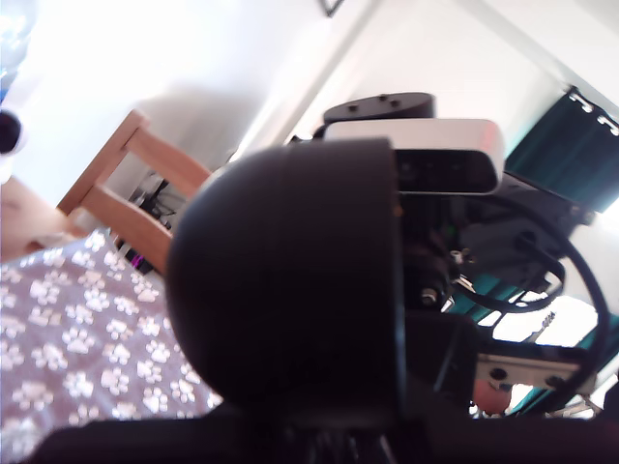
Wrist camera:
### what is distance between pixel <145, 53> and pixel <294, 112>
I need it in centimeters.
155.3cm

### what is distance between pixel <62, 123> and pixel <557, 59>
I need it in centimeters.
301.0cm

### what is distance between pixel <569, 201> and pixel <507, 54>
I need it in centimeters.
331.6cm

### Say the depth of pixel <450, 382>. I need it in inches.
6.4in

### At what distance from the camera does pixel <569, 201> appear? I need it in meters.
0.242m

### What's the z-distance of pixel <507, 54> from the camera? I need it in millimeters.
3070mm

